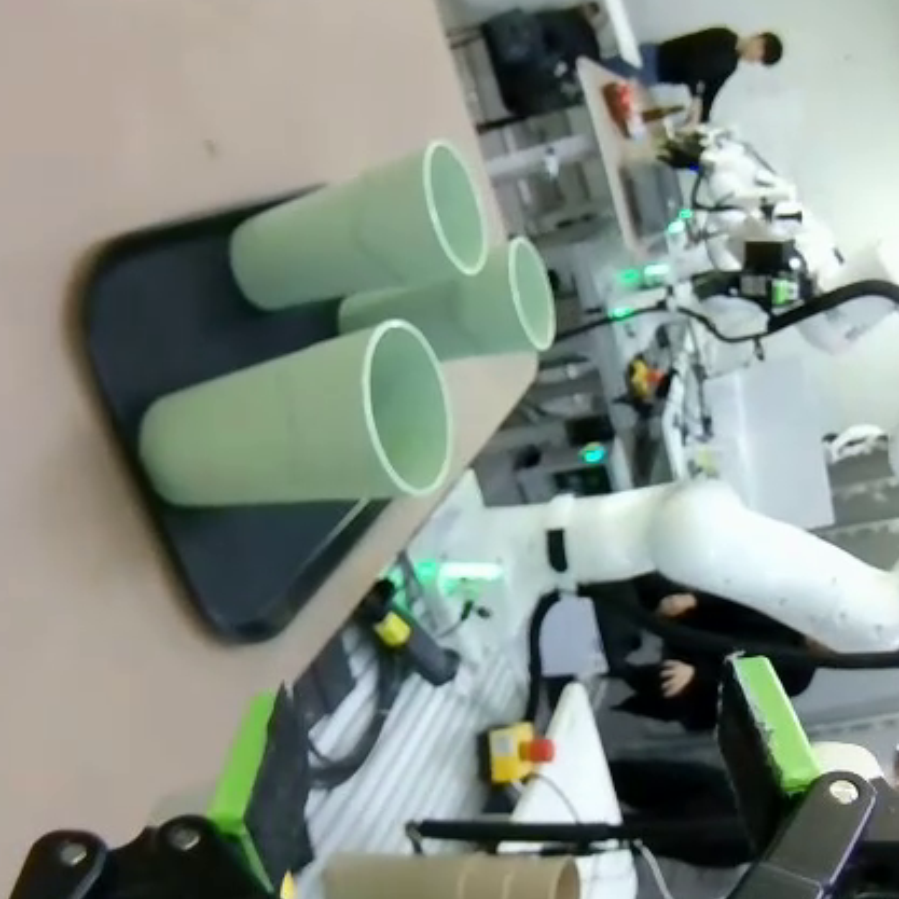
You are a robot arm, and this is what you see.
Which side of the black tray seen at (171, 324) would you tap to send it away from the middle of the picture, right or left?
Right.
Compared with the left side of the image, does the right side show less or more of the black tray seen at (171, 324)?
Less.
